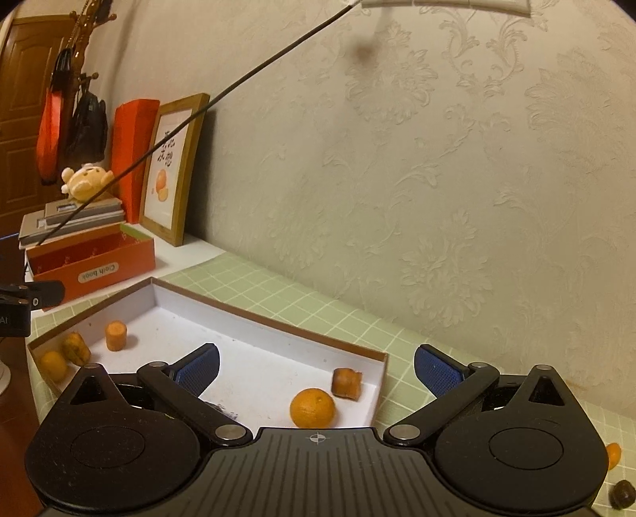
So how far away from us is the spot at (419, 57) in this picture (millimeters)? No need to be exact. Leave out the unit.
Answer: 317
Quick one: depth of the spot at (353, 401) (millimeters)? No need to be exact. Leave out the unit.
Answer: 280
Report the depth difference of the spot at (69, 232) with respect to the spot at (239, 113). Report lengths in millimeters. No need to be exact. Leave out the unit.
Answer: 81
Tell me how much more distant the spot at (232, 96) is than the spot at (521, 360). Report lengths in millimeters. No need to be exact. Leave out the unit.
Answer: 189
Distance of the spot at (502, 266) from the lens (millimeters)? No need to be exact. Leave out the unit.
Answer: 340
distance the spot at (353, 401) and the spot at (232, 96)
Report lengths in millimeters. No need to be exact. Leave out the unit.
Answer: 607
